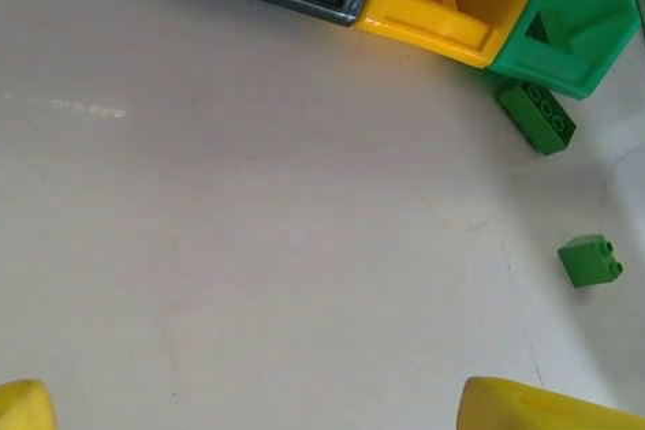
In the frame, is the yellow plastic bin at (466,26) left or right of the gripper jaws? right
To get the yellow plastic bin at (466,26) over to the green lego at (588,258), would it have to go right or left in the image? right
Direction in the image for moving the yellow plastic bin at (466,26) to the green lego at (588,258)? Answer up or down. down
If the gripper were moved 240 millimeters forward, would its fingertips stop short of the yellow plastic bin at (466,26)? yes
